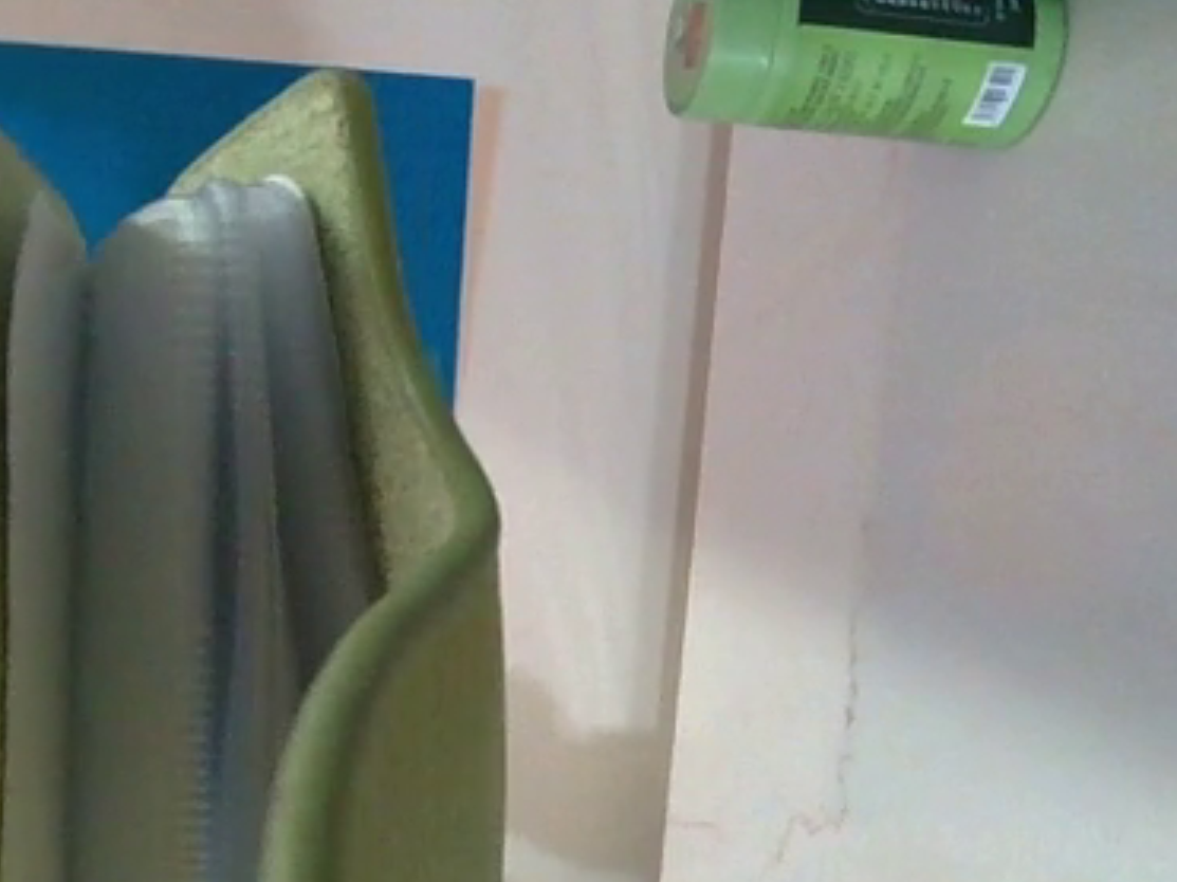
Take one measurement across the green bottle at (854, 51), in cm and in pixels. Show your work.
Actual size: about 11.3 cm
Edges: (671, 25), (1057, 80)
Apparent size = sqrt((1057 - 671)^2 + (80 - 25)^2) = 390 px
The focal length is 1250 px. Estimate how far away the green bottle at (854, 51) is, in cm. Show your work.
Distance = focal length * actual size / apparent size = 1250 * 11.3 / 390 = 36.2 cm
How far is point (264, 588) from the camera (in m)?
0.11
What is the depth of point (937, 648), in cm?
41.9
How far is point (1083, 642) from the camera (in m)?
0.34
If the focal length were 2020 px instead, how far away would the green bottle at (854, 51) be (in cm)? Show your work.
Distance = focal length * actual size / apparent size = 2020 * 11.3 / 390 = 58.5 cm
